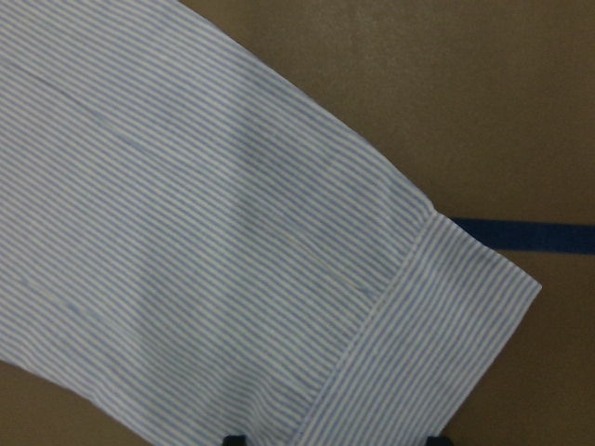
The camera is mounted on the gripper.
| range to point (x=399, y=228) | 14 cm |
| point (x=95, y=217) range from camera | 16 cm |
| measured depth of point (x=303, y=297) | 15 cm |
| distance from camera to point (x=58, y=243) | 16 cm |
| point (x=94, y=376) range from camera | 15 cm |
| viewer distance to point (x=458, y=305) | 14 cm |
